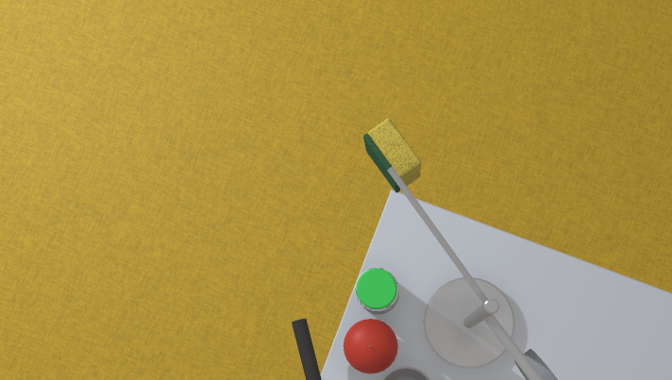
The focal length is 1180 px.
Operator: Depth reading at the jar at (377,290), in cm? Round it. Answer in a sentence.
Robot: I'd estimate 165 cm.
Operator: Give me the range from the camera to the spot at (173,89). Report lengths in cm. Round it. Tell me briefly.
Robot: Looks like 249 cm.
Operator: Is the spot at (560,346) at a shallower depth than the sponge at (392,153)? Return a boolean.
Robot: false
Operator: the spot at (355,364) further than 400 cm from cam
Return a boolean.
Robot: false
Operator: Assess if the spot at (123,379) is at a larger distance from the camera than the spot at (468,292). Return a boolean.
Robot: true
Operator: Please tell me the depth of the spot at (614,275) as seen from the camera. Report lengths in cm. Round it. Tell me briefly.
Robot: Roughly 176 cm.
